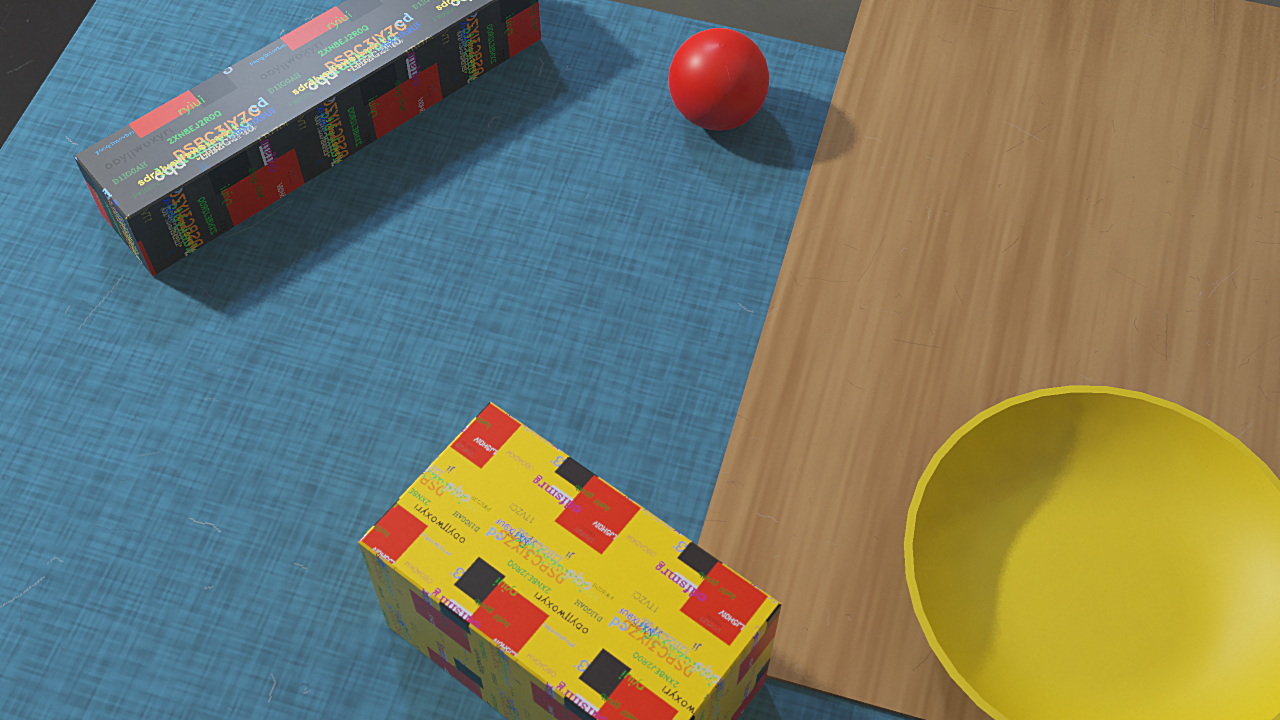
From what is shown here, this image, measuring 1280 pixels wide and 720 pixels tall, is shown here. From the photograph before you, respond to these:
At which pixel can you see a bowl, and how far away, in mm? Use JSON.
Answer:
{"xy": [1100, 561], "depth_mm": 577}

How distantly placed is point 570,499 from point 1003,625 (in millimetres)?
168

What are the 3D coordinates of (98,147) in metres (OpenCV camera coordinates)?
(-0.217, -0.085, 0.632)

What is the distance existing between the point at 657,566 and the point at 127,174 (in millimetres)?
279

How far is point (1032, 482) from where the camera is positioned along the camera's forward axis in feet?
1.939

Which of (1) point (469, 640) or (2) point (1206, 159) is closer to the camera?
(1) point (469, 640)

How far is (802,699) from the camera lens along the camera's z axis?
1.826ft

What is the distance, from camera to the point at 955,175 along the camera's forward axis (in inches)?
26.54

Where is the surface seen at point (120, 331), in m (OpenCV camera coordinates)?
(-0.209, -0.011, 0.635)

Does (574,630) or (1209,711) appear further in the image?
(1209,711)

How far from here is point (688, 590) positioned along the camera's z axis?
0.499m

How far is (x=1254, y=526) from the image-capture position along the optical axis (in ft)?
1.875

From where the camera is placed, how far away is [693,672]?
48.5cm

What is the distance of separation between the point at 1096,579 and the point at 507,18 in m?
0.340

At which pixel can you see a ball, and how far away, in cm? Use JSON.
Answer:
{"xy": [718, 79], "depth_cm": 65.5}

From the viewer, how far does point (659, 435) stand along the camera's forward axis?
0.611 metres

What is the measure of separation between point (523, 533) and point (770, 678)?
0.374 feet

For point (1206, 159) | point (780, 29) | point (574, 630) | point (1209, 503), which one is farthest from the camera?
point (780, 29)

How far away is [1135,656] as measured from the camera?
0.558 metres
